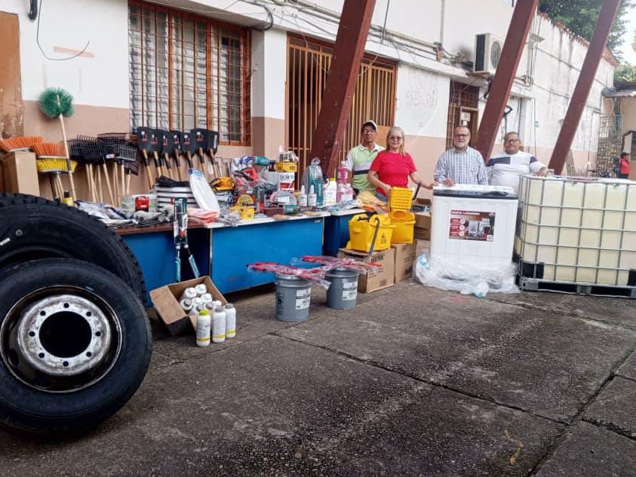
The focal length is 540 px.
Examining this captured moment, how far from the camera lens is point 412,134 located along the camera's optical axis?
11163mm

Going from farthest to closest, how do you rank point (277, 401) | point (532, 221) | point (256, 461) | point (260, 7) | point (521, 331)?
point (260, 7)
point (532, 221)
point (521, 331)
point (277, 401)
point (256, 461)

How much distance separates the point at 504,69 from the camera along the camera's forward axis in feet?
29.9

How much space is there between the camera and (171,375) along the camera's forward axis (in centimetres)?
359

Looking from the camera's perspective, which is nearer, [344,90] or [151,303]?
[151,303]

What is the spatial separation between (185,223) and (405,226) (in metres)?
2.84

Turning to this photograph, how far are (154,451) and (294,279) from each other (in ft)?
7.44

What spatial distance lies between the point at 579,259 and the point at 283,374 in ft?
12.9

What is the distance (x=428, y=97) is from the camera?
448 inches

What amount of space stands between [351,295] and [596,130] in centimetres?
2080

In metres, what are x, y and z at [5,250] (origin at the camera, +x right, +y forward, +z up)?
(-1.86, 3.25, -0.07)

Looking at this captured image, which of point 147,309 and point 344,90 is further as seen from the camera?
point 344,90

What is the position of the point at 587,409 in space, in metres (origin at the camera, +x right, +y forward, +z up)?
(1.63, 3.29, -1.04)

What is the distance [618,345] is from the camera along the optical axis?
448 cm

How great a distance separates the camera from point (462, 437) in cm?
291

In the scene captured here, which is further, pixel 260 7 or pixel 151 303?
pixel 260 7

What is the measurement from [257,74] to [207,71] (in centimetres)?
79

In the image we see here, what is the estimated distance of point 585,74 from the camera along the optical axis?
11679mm

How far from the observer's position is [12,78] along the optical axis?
524cm

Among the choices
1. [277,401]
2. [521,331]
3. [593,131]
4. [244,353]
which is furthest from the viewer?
[593,131]

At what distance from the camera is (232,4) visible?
6.87 metres

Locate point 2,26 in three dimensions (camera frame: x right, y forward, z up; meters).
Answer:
(-2.96, 5.12, 1.99)

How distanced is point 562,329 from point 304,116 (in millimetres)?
5216
